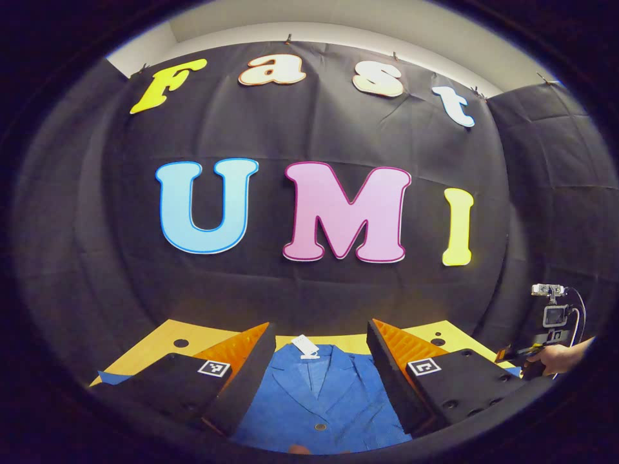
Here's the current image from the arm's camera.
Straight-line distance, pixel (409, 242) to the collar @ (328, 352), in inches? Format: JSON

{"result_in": 19.3}

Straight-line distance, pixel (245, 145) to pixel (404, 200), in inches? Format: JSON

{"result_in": 21.0}

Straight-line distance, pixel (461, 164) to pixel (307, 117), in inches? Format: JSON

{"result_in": 24.4}

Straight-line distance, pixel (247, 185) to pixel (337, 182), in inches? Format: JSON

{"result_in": 10.2}

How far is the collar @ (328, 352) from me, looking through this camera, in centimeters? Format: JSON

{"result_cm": 55.2}

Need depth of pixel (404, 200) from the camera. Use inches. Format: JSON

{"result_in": 23.9}

